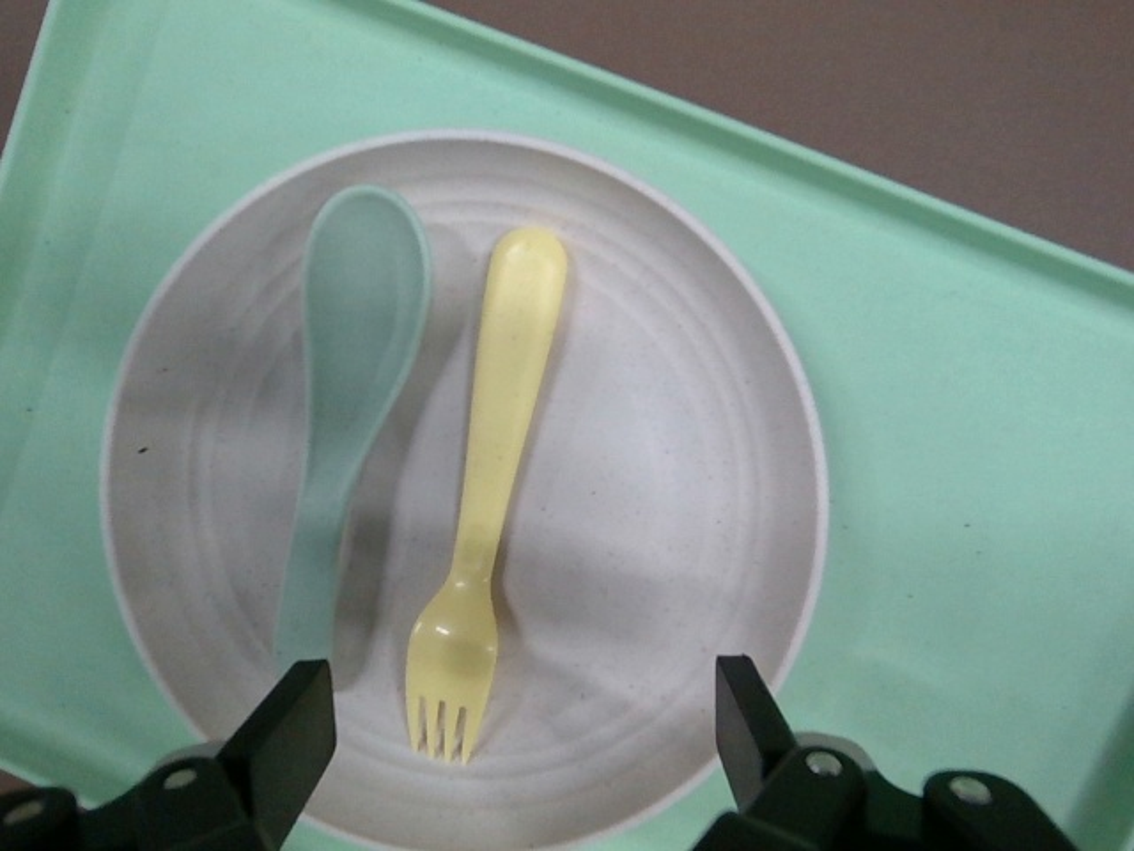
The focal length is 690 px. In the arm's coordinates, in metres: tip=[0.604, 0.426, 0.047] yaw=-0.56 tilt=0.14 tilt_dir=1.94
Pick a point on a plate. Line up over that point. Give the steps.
Plate: at (667, 532)
Spot straight below the gripper: (551, 619)
Offset right in the image ≈ 0.035 m
Offset up in the image ≈ 0.027 m
Image right, in the arm's axes = (cos(yaw), sin(yaw)) = (cos(-0.56), sin(-0.56)) = (0.847, -0.531)
Image up, in the arm's axes = (-sin(yaw), cos(yaw)) = (0.531, 0.847)
Move = offset right × image right + offset up × image up = 0.035 × (0.847, -0.531) + 0.027 × (0.531, 0.847) = (0.044, 0.004) m
Target = tip + move = (0.604, 0.426) + (0.044, 0.004) = (0.648, 0.430) m
Length of the move = √(0.044² + 0.004²) = 0.044 m
Already lined up (within 0.02 m)? 0.044 ≥ 0.02, so no
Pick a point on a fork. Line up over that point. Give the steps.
Fork: at (450, 656)
Spot straight below the gripper: (551, 619)
Offset right in the image ≈ -0.028 m
Offset up in the image ≈ -0.008 m
Image right, in the arm's axes = (cos(yaw), sin(yaw)) = (cos(-0.56), sin(-0.56)) = (0.847, -0.531)
Image up, in the arm's axes = (-sin(yaw), cos(yaw)) = (0.531, 0.847)
Move = offset right × image right + offset up × image up = -0.028 × (0.847, -0.531) + (-0.008) × (0.531, 0.847) = (-0.028, 0.008) m
Target = tip + move = (0.604, 0.426) + (-0.028, 0.008) = (0.576, 0.434) m
Length of the move = √((-0.028)² + 0.008²) = 0.029 m
Already lined up (within 0.02 m)? 0.029 ≥ 0.02, so no
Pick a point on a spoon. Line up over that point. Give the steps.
Spoon: at (367, 284)
Spot straight below the gripper: (551, 619)
Offset right in the image ≈ -0.045 m
Offset up in the image ≈ 0.098 m
Image right, in the arm's axes = (cos(yaw), sin(yaw)) = (cos(-0.56), sin(-0.56)) = (0.847, -0.531)
Image up, in the arm's axes = (-sin(yaw), cos(yaw)) = (0.531, 0.847)
Move = offset right × image right + offset up × image up = -0.045 × (0.847, -0.531) + 0.098 × (0.531, 0.847) = (0.014, 0.107) m
Target = tip + move = (0.604, 0.426) + (0.014, 0.107) = (0.618, 0.533) m
Length of the move = √(0.014² + 0.107²) = 0.108 m
Already lined up (within 0.02 m)? 0.108 ≥ 0.02, so no
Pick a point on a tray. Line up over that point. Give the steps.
Tray: at (966, 346)
Spot straight below the gripper: (551, 619)
Offset right in the image ≈ 0.121 m
Offset up in the image ≈ 0.080 m
Image right, in the arm's axes = (cos(yaw), sin(yaw)) = (cos(-0.56), sin(-0.56)) = (0.847, -0.531)
Image up, in the arm's axes = (-sin(yaw), cos(yaw)) = (0.531, 0.847)
Move = offset right × image right + offset up × image up = 0.121 × (0.847, -0.531) + 0.080 × (0.531, 0.847) = (0.145, 0.004) m
Target = tip + move = (0.604, 0.426) + (0.145, 0.004) = (0.749, 0.430) m
Length of the move = √(0.145² + 0.004²) = 0.145 m
Already lined up (within 0.02 m)? 0.145 ≥ 0.02, so no
